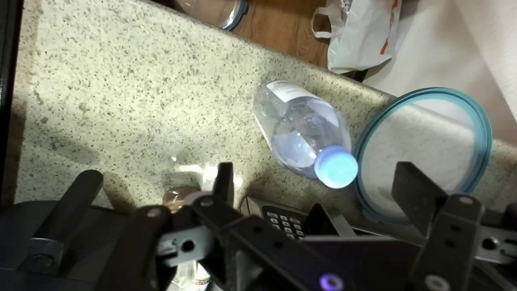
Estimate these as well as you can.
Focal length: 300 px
Q1. camera frame is x right, y down, z forward. where is the bottle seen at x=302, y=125, in mm?
A1. (39, -19, 274)

